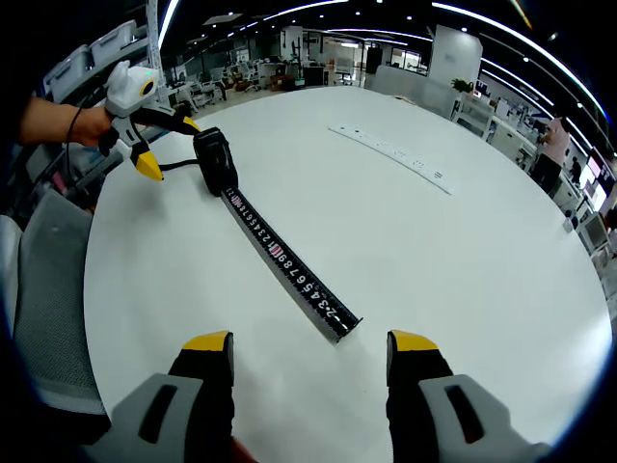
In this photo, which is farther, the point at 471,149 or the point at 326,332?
the point at 471,149

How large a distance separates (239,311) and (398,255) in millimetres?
173

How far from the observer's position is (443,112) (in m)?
0.70

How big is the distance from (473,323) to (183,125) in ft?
1.64

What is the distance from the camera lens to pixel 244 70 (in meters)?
3.56

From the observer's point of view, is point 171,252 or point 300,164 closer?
point 171,252

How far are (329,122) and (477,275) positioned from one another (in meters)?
0.45

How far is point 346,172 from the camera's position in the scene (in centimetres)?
30.5

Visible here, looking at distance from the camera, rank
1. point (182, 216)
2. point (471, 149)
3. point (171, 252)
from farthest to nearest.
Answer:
point (471, 149) > point (182, 216) > point (171, 252)

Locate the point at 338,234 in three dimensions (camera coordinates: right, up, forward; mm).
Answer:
(30, 4, 227)

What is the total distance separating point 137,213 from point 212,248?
20.0 cm

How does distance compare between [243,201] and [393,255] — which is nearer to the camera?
[393,255]

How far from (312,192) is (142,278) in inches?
9.99

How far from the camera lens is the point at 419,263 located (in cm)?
20.3

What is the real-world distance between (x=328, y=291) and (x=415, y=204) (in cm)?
18.8

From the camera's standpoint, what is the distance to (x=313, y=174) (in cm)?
29.9

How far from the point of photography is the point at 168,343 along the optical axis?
0.14 meters

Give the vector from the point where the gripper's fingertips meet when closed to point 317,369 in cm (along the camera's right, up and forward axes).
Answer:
(0.0, -4.5, 1.5)

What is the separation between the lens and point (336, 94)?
0.69 m

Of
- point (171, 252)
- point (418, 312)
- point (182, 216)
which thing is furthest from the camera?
point (182, 216)

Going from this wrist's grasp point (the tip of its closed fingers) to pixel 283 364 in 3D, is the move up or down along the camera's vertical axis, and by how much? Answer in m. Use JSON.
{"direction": "down", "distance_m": 0.041}

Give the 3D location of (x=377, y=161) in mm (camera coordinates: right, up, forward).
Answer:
(115, 136, 330)

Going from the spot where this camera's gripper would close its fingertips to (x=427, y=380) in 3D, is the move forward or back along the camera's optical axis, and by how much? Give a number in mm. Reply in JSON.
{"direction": "back", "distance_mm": 72}

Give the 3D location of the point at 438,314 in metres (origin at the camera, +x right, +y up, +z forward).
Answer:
(0.126, -0.076, 0.166)

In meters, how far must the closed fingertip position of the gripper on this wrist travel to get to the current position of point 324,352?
0.04

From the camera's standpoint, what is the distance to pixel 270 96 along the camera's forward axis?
26.04 inches

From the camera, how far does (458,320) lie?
15.9 cm
